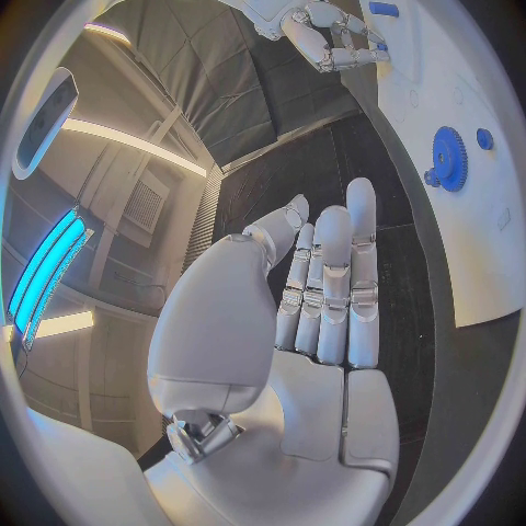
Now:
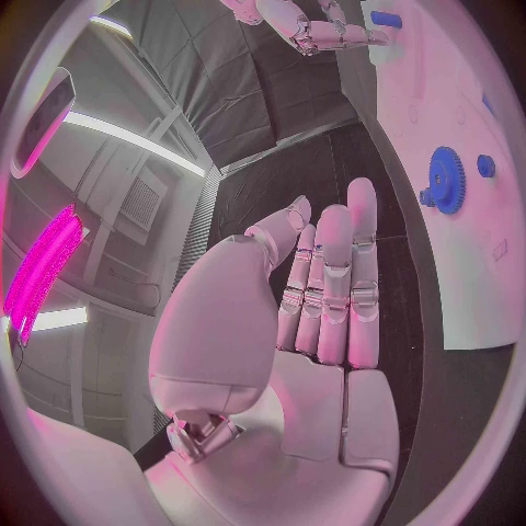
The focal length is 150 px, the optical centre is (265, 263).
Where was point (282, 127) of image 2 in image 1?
[282, 122]
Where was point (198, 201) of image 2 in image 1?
[201, 201]
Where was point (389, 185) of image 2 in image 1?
[392, 175]
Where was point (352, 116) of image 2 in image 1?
[353, 107]
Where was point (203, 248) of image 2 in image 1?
[206, 247]
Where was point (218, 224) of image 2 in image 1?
[222, 222]
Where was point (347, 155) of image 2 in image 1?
[349, 146]
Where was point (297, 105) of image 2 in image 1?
[297, 99]
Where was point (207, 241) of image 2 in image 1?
[211, 240]
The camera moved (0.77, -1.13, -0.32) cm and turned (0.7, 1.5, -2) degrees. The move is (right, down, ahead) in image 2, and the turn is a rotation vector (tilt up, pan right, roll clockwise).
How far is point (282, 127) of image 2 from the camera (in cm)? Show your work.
Match in image 1: (282, 122)
Lens distortion: too large to triangulate
Depth by eye ~ 91.9 cm
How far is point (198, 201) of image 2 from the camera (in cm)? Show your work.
Match in image 1: (201, 201)
Lens distortion: too large to triangulate
Depth by eye ~ 158.0 cm
